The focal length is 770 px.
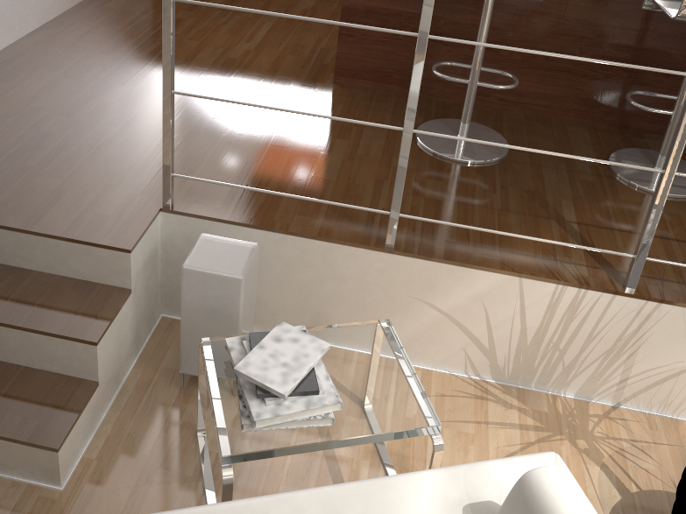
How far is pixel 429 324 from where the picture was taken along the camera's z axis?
8.68ft

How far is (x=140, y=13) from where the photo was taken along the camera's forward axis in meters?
4.10

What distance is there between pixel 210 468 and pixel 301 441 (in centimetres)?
51

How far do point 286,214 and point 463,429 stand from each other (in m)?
0.88

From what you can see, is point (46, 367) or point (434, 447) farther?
point (46, 367)

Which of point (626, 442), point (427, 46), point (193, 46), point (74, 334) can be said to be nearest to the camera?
point (74, 334)

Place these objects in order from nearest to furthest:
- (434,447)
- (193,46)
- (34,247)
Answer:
(434,447) → (34,247) → (193,46)

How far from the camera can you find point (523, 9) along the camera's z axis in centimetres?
323

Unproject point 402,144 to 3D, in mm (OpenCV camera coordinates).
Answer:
(180, -339, 2296)

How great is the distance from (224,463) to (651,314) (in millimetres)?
1413

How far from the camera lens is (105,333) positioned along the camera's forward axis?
2290mm

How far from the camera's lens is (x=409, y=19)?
3.33 meters

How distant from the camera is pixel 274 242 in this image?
2558mm

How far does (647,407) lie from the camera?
2.69 metres

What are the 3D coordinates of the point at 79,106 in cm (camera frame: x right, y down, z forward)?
(-109, -62, 309)

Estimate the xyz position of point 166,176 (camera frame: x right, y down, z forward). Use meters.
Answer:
(-0.58, -0.26, 2.50)

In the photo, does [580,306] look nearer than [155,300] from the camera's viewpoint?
Yes

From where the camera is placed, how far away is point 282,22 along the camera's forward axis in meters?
4.22

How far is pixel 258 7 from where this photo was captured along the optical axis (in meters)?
4.40

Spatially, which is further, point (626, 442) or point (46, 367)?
point (626, 442)

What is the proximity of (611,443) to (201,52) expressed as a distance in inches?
98.6

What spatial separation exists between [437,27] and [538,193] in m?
0.94

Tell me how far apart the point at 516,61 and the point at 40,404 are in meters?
2.37
